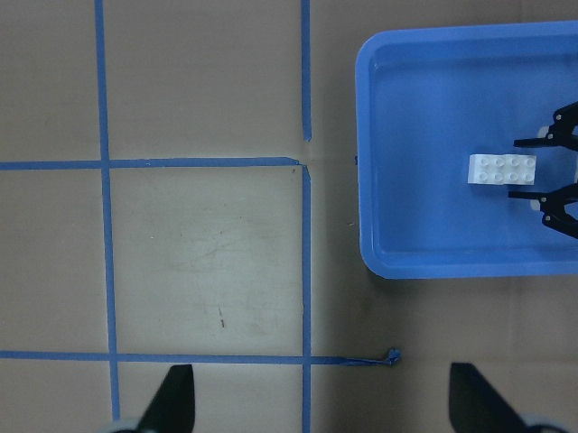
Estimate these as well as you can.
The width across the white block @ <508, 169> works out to 1.2 inches.
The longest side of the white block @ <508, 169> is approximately 2.7 inches.
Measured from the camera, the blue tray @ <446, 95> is 18.4 inches away.
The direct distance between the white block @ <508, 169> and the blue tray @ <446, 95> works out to 4.2 inches.
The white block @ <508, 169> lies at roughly 17.9 inches from the camera.
